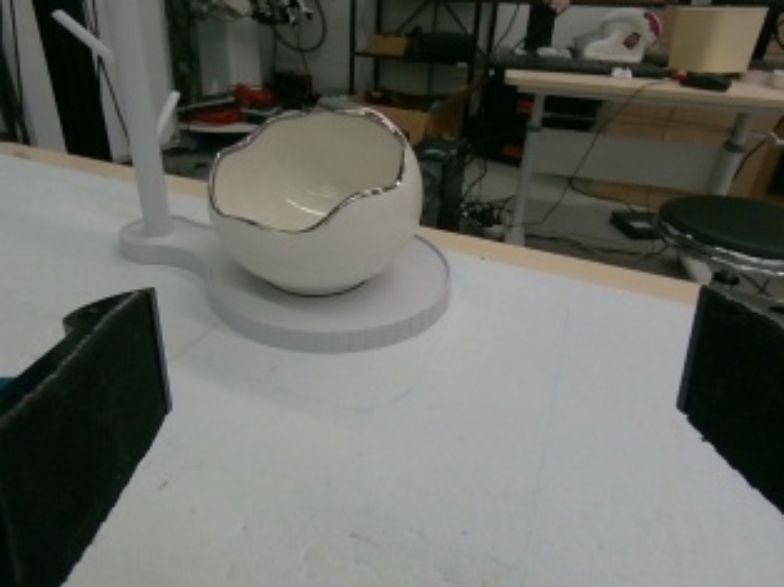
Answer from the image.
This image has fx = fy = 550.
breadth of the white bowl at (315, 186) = 5 inches.
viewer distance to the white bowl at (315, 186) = 15 inches.
